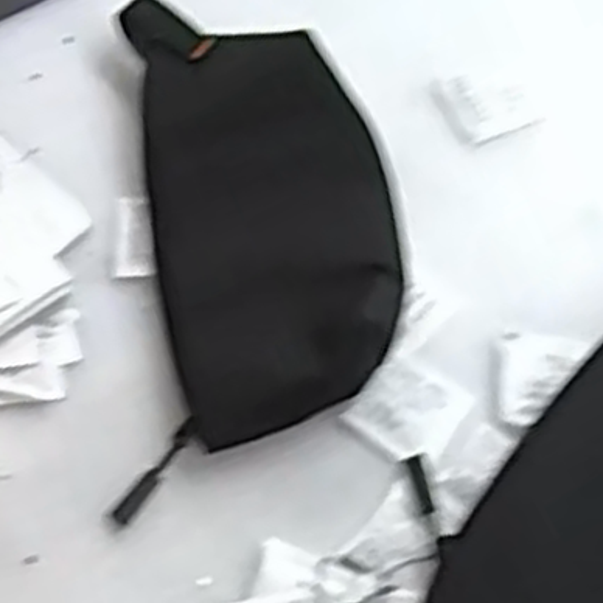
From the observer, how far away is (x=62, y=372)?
0.471 m

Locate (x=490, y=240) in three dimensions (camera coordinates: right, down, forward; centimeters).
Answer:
(8.6, -2.8, 53.1)

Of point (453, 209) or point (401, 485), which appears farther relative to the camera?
point (453, 209)

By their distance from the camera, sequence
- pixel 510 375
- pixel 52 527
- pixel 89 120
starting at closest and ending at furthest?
pixel 52 527 → pixel 510 375 → pixel 89 120

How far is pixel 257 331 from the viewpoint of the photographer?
18.50 inches

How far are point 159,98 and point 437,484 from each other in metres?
0.212

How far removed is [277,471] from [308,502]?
1.7cm

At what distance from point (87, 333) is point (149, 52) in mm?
142

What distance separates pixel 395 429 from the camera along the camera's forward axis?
0.470 metres

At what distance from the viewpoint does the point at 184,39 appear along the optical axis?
53.5 cm

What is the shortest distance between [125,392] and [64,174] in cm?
11.0

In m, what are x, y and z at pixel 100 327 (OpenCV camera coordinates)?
(-0.084, 0.011, 0.484)

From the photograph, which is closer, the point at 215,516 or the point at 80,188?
the point at 215,516

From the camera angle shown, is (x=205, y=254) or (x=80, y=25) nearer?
(x=205, y=254)

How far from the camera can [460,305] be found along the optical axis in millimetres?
509

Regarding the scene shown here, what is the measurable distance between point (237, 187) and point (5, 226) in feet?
0.333

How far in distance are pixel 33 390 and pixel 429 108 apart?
229 mm

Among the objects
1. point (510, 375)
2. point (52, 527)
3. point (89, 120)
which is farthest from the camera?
point (89, 120)

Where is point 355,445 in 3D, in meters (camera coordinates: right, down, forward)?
(0.021, 0.057, 0.466)

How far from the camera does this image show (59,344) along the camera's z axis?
475mm

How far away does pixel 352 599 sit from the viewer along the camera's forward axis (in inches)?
17.15

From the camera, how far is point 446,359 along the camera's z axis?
0.491 m

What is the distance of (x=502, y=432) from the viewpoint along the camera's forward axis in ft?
1.552
